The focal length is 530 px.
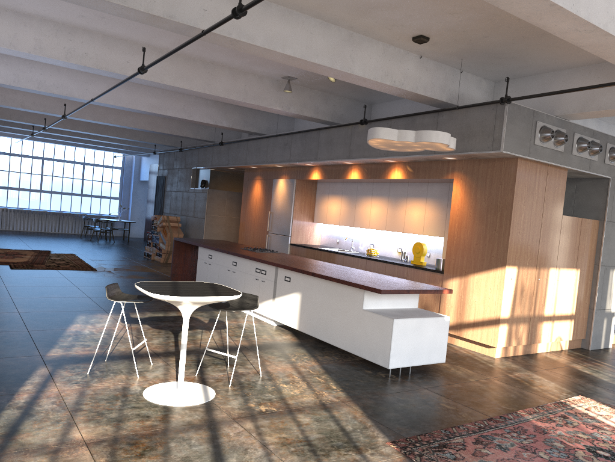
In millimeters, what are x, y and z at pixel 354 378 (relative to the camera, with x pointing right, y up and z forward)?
(504, -1575, 5654)

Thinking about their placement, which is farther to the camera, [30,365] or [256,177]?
[256,177]

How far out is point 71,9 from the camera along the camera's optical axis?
22.5 ft

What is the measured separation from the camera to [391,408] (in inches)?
189

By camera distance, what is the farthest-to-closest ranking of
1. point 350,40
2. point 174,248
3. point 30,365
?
point 174,248, point 350,40, point 30,365

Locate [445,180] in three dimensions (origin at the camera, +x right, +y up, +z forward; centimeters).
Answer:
(218, 79, 835)

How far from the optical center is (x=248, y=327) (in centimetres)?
767

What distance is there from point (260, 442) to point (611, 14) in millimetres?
4500

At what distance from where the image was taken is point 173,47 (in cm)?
803

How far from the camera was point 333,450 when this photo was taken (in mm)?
3845

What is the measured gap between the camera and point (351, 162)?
9583 mm

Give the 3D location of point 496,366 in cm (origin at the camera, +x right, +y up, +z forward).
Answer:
(241, -173, 665)

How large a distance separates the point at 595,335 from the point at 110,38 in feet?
28.2

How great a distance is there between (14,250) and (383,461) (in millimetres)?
13514

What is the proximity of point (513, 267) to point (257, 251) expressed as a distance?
433 centimetres

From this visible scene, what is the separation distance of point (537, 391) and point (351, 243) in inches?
221

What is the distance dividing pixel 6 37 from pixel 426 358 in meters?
6.68

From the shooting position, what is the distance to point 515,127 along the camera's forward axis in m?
6.71

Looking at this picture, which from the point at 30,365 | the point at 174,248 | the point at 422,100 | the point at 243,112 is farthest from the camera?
the point at 243,112

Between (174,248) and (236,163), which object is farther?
(236,163)

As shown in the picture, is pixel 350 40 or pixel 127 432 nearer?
pixel 127 432

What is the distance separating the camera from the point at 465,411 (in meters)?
4.90

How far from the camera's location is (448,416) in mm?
4724
